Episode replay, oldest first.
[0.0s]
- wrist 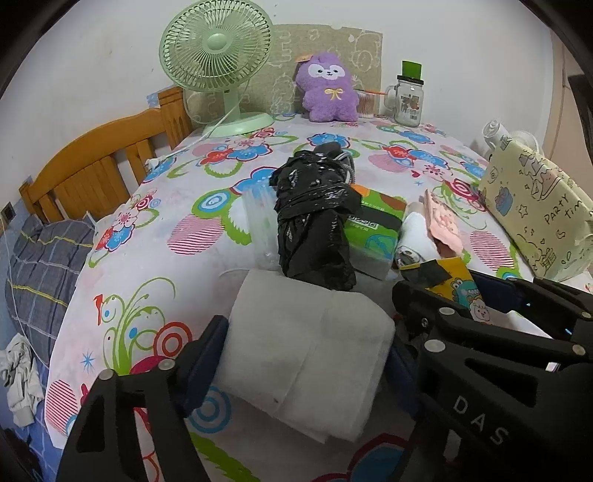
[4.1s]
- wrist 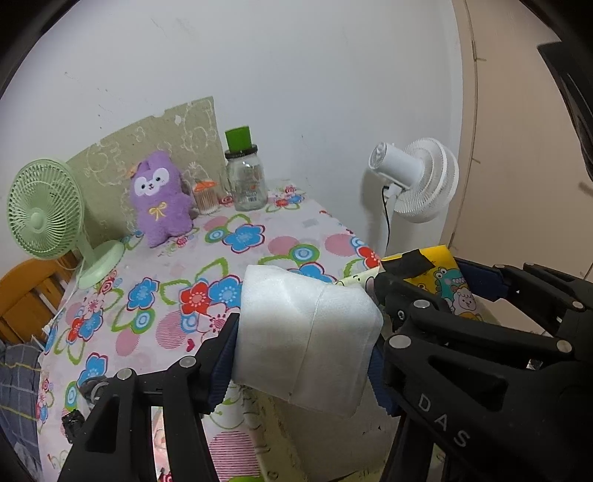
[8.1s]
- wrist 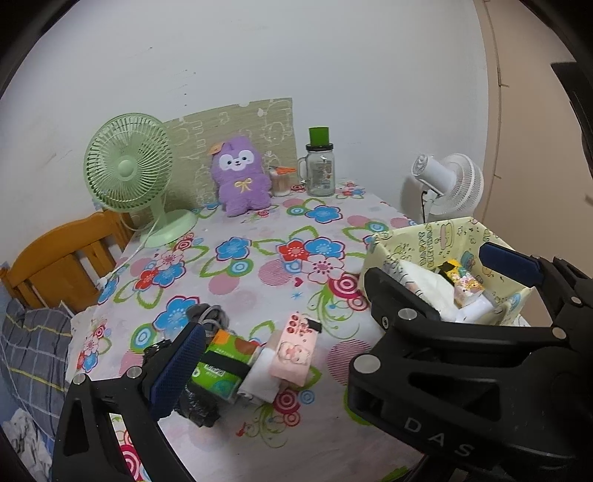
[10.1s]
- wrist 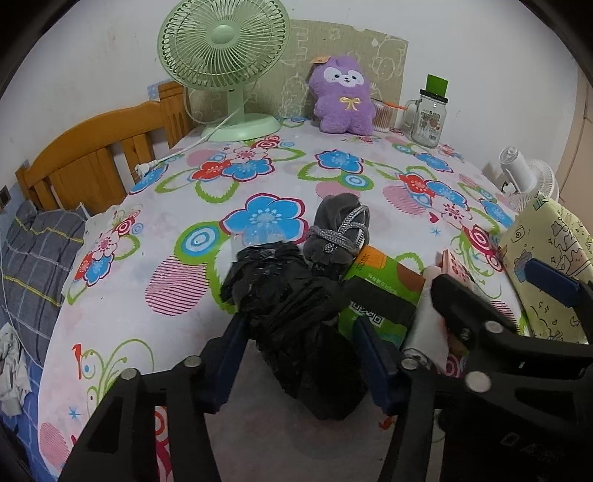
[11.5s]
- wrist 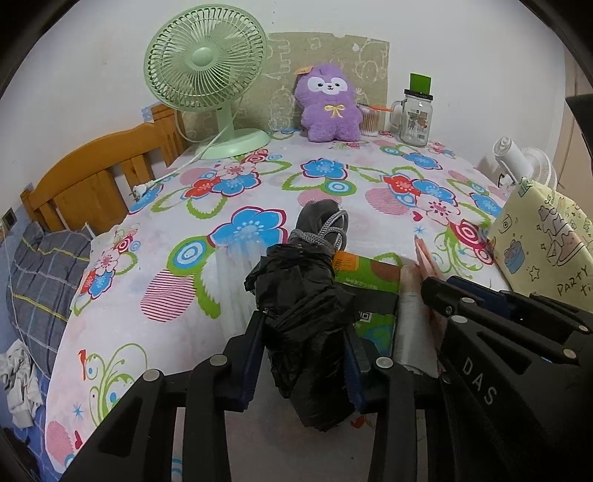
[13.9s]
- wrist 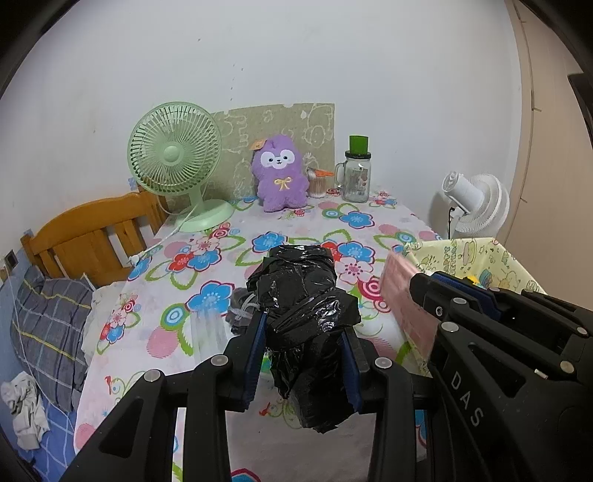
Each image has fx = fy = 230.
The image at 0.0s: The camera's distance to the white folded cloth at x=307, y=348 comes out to 4 in.
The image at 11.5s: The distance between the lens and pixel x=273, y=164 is 14 in.
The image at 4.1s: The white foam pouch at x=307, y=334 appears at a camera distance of 4 in.
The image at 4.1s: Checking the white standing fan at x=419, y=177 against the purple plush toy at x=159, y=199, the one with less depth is the purple plush toy.
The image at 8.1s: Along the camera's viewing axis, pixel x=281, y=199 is 24 in out.
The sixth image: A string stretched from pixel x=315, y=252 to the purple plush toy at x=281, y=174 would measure 19 in.
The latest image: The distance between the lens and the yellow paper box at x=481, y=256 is 11 in.
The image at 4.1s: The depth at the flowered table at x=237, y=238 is 17 in.
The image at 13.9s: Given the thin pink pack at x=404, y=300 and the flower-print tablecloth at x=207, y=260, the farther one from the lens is the flower-print tablecloth.
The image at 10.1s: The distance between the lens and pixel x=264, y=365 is 5 in.
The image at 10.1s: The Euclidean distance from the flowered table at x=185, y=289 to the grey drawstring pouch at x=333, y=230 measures 5 in.
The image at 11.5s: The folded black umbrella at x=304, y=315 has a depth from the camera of 4 in.
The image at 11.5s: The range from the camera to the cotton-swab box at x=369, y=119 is 18 in.
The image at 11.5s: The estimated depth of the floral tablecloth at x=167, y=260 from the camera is 8 in.
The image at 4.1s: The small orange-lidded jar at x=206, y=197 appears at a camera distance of 20 in.
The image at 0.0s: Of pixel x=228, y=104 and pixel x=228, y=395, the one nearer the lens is pixel x=228, y=395.
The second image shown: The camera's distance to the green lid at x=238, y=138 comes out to 16 in.
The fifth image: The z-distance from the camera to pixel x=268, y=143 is 18 in.
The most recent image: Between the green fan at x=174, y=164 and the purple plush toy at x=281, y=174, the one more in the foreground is the green fan.
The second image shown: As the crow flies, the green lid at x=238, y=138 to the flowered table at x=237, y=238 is 8 in.
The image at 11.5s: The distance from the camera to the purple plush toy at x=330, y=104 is 16 in.
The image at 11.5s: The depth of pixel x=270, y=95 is 19 in.
